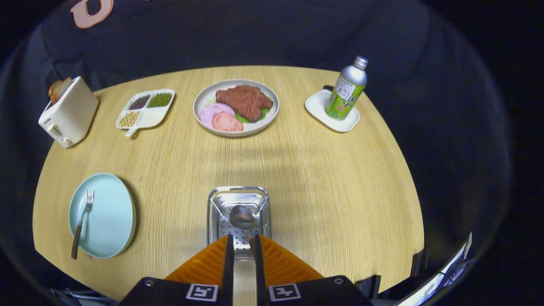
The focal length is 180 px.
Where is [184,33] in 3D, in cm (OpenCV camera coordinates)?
(-28.3, -50.0, 46.5)

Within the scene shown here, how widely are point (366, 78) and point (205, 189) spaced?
41.5cm

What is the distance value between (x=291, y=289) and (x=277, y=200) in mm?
249

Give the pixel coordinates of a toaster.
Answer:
(69,112)

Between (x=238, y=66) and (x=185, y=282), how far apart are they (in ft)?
2.20

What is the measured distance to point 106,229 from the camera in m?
0.22

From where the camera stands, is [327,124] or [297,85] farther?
[297,85]

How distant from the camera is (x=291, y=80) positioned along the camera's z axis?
0.54m

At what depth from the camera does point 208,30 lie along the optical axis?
0.47 m

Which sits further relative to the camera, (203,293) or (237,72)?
(237,72)

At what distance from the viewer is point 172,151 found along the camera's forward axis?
0.35m

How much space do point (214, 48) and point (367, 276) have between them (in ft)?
2.84

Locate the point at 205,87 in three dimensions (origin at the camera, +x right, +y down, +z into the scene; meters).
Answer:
(-0.191, -0.229, 0.490)

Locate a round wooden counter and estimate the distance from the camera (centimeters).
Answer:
(329, 190), 33.1 centimeters

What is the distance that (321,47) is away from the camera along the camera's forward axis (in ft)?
1.85

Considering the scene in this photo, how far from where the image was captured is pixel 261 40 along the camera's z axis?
537 millimetres

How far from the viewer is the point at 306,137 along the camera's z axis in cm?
40.0

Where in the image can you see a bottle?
(347,89)

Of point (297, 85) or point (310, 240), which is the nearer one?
point (310, 240)

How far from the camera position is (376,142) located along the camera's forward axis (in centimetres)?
41.5
